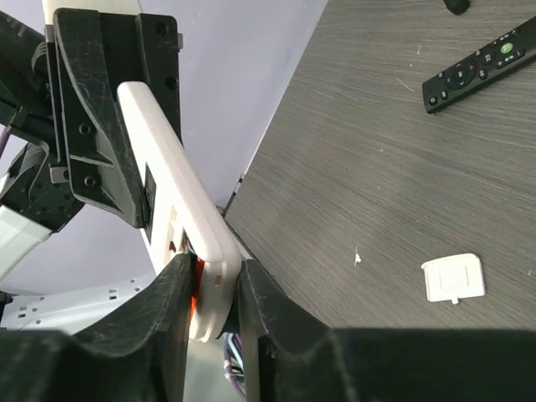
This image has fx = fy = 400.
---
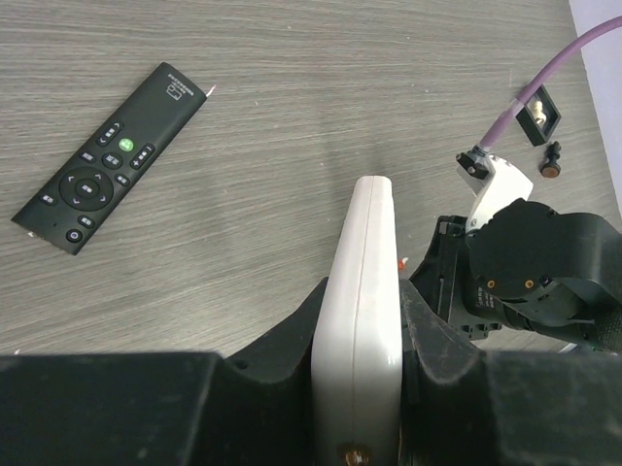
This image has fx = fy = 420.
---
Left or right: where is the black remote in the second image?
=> left
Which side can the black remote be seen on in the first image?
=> right
